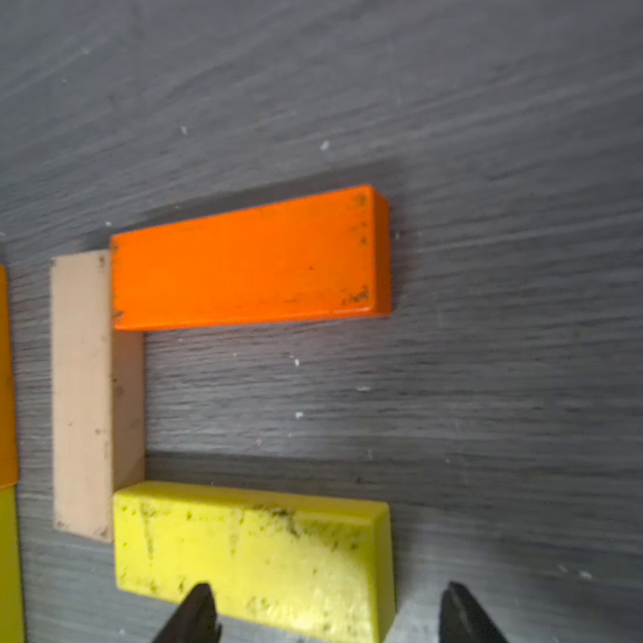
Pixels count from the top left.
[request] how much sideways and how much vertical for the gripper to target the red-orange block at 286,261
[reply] Move 0.6 inches to the left and 2.2 inches up to align with the red-orange block at 286,261.
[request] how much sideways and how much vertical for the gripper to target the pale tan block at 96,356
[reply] Move 3.2 inches to the left and 0.8 inches up to align with the pale tan block at 96,356.
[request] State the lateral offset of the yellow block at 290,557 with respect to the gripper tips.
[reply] 0.5 inches to the left or so.
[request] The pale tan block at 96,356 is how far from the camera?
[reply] The camera is 5.8 inches from the pale tan block at 96,356.
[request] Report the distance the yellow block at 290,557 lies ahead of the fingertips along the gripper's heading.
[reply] Roughly 0.8 inches.
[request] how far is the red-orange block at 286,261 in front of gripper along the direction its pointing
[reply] Estimated 2.0 inches.
